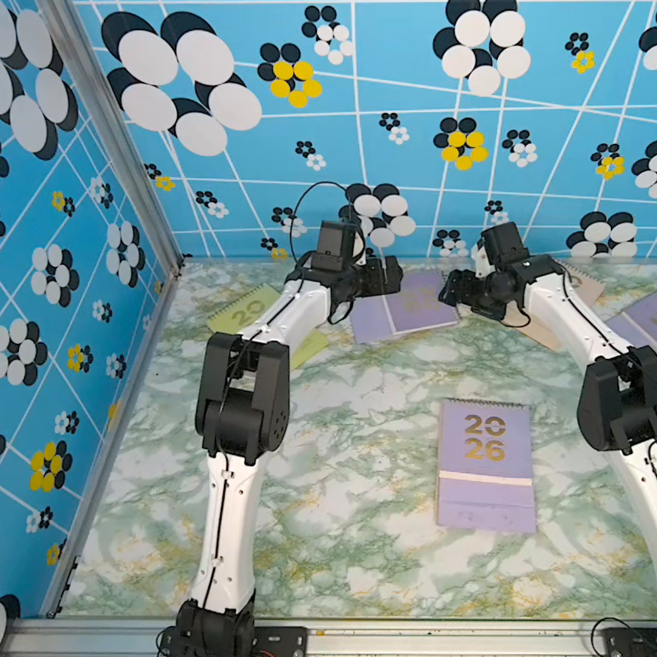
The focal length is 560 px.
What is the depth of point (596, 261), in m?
1.26
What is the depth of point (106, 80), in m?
0.94
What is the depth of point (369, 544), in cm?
85.3
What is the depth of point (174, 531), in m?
0.86
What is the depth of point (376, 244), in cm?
124.4
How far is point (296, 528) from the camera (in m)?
0.87
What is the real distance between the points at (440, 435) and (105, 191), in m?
0.74
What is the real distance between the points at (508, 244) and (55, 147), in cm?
73.5
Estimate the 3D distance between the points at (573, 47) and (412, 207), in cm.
42.2
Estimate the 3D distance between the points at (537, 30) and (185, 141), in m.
0.65
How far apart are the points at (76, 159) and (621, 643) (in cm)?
110.5
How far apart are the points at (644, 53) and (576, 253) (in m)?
0.45
